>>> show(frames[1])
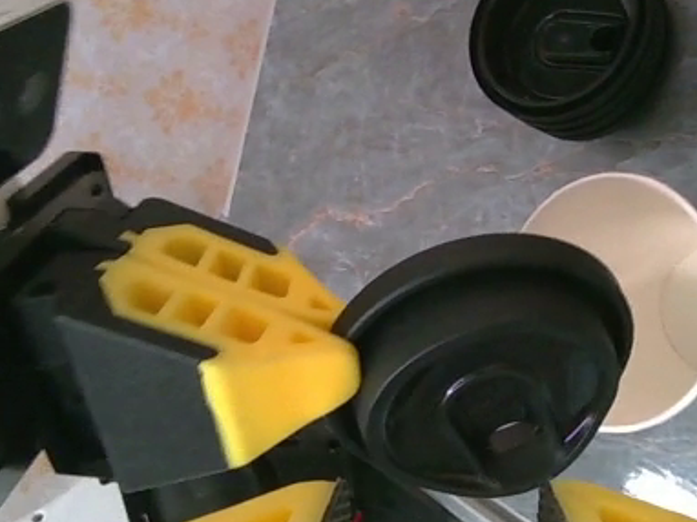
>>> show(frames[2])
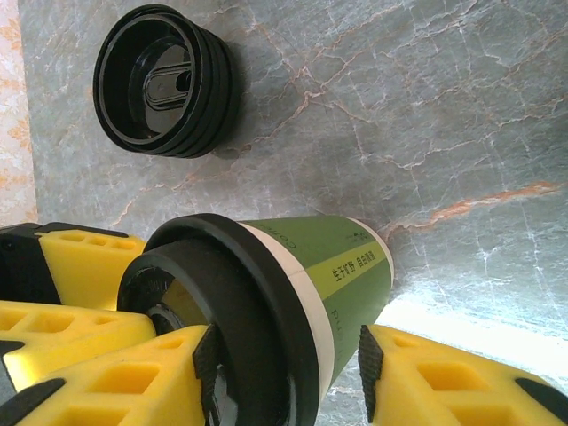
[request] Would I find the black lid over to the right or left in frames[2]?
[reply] left
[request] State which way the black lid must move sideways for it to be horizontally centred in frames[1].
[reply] left
